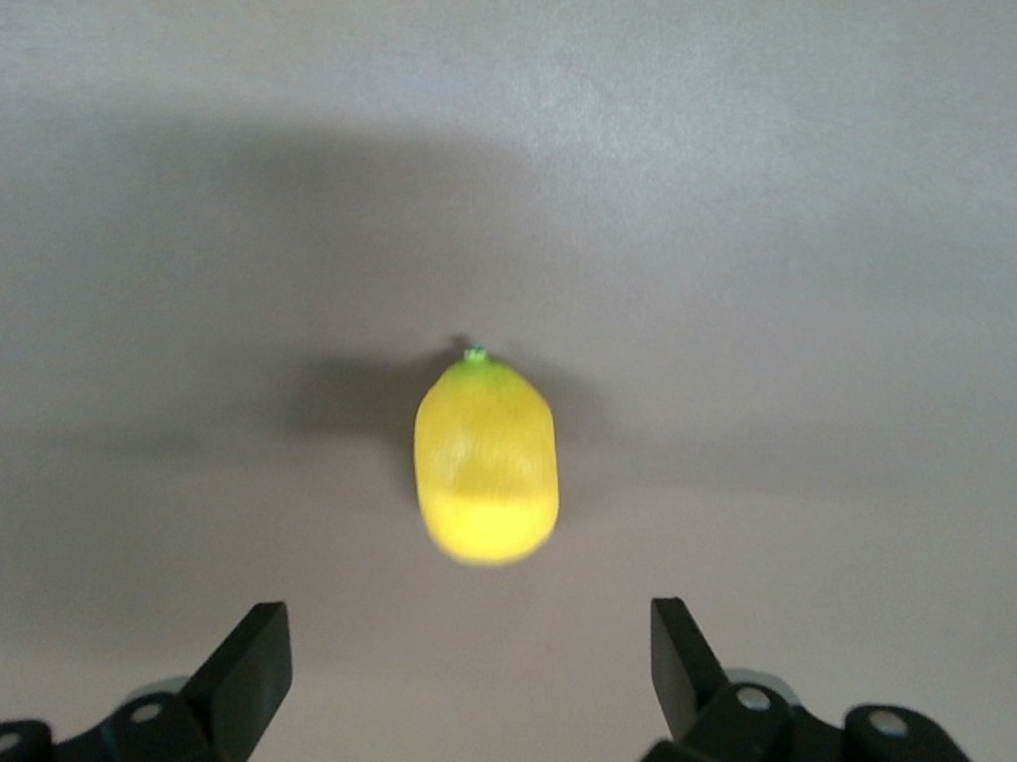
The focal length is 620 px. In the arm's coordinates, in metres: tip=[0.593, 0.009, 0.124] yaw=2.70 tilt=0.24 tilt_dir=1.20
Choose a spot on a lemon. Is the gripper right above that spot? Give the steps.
Lemon: pixel (485, 461)
Where the gripper would land: (477, 484)
Gap right in the image: about 0.003 m
Gap up in the image: about 0.009 m
Image right, in the arm's axes = (cos(yaw), sin(yaw)) = (cos(2.70), sin(2.70)) = (-0.904, 0.427)
Image up, in the arm's axes = (-sin(yaw), cos(yaw)) = (-0.427, -0.904)
Move = gap right * image right + gap up * image up = 0.003 * (-0.904, 0.427) + 0.009 * (-0.427, -0.904) = (-0.007, -0.007) m
Goal = tip + move = (0.593, 0.009) + (-0.007, -0.007) = (0.586, 0.002) m
Distance to move = sqrt((-0.007)^2 + (-0.007)^2) = 0.010 m
Lined up (within 0.02 m)? 0.010 < 0.02, so yes
